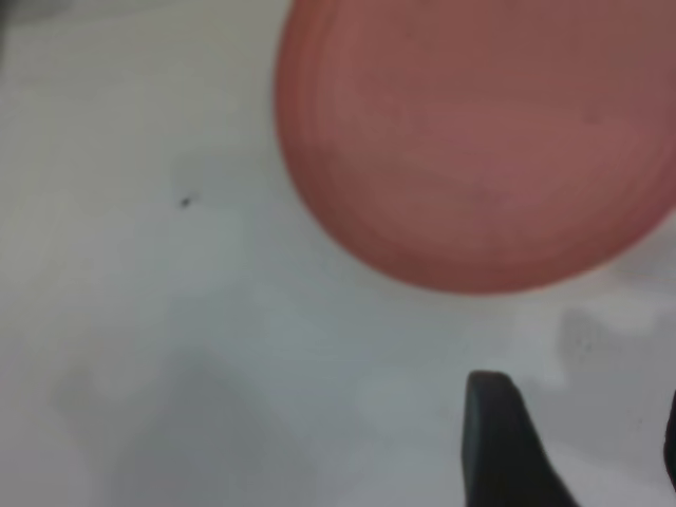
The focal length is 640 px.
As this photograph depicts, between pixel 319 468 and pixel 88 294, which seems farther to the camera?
pixel 88 294

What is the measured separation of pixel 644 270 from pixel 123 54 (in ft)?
0.977

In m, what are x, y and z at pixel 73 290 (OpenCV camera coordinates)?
(-0.150, 0.019, 0.375)

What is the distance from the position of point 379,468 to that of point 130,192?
203 millimetres

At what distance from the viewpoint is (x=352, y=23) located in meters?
0.319

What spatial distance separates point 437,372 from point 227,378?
0.364 ft

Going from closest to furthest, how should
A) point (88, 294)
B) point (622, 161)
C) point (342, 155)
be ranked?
point (622, 161) < point (342, 155) < point (88, 294)

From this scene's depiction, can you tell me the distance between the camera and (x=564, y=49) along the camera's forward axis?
0.284 m

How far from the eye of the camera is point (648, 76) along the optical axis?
0.886 ft

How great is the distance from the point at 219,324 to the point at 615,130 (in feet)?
0.692

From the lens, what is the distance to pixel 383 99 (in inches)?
12.24

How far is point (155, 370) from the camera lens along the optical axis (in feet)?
1.154

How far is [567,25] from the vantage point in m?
0.284

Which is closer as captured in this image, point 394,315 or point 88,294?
point 394,315

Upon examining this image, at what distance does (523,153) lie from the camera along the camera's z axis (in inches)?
11.28

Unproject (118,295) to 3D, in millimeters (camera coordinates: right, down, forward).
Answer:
(-120, 20, 364)

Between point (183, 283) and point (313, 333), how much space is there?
8.0 centimetres

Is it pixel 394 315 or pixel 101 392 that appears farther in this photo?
pixel 101 392

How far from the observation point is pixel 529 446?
9.7 cm

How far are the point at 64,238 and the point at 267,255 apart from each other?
132 millimetres

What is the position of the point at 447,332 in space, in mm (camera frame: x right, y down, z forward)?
(53, 34, 298)

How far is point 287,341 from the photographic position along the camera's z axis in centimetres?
32.6

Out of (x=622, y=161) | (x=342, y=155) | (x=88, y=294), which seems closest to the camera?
(x=622, y=161)
